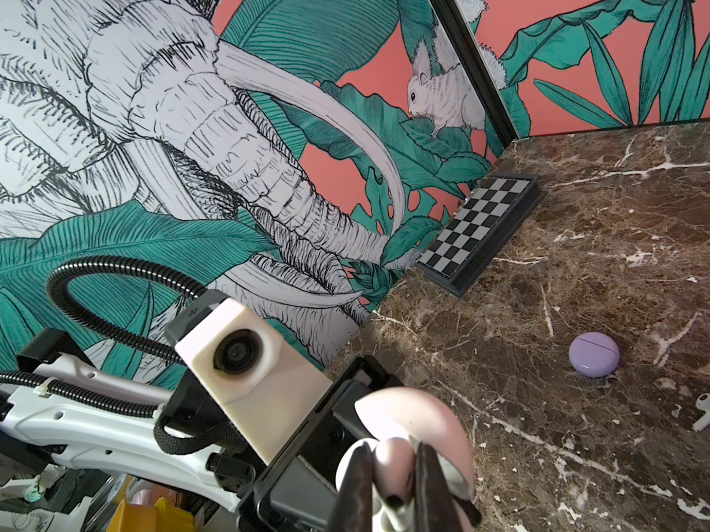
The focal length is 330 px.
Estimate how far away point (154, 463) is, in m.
0.295
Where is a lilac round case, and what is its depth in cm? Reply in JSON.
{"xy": [592, 351], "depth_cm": 36.8}
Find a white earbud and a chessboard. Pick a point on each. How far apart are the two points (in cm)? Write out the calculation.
White earbud: at (706, 402), depth ≈ 29.1 cm
Chessboard: at (498, 205), depth ≈ 60.8 cm
Gap in the image plane ≈ 24.0 cm
Depth gap = 60.8 − 29.1 = 31.7 cm
Straight-line distance = √(gap in the image plane² + depth gap²) = √(24.0² + 31.7²) = 39.8 cm
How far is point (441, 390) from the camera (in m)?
0.488
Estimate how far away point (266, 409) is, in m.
0.164
